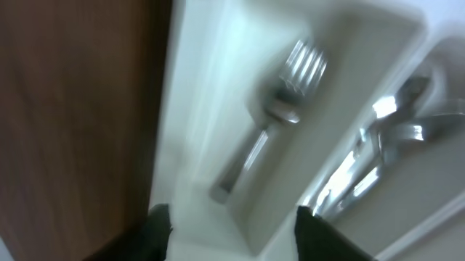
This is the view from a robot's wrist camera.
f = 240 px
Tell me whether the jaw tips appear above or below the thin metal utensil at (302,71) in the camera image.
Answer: below
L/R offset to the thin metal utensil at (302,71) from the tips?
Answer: right 5.2cm
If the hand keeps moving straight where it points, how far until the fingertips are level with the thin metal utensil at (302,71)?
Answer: 10.3cm
